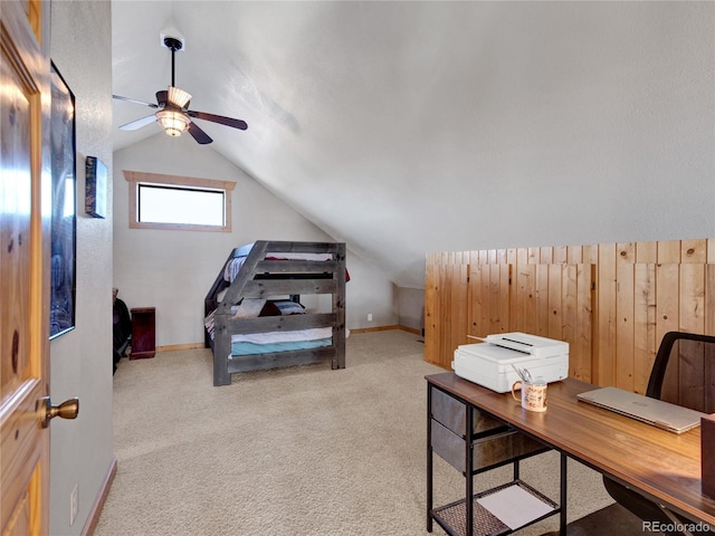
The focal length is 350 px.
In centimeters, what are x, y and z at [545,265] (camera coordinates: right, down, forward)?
(157, -2, 288)

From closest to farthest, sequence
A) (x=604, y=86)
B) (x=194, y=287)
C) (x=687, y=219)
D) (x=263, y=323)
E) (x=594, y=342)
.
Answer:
1. (x=604, y=86)
2. (x=687, y=219)
3. (x=594, y=342)
4. (x=263, y=323)
5. (x=194, y=287)

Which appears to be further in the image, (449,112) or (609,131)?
(449,112)

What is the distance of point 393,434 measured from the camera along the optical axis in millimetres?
2393

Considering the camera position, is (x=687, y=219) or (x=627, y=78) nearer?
(x=627, y=78)

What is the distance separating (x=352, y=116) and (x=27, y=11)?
2.37m

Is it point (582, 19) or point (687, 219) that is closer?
point (582, 19)

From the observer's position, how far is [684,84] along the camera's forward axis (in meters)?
1.40

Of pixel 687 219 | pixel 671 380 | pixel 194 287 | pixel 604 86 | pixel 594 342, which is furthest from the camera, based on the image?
pixel 194 287

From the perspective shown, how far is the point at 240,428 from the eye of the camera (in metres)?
2.50

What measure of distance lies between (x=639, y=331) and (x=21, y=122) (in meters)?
3.05

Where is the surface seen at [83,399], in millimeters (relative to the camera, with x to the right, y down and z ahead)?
(-1133, 542, 1429)

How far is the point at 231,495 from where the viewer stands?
1765 millimetres

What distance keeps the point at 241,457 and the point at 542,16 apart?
2.77 metres

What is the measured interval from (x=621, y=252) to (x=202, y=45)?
349 centimetres

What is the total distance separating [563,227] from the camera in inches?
99.3

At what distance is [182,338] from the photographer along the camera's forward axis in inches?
191

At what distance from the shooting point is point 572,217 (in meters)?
2.38

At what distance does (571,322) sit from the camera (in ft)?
8.88

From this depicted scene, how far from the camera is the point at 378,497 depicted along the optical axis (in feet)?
5.75

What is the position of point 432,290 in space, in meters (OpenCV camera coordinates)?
(0.92, 0.28, 4.21)

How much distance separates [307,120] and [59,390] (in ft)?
8.83

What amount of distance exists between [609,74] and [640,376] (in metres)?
1.90
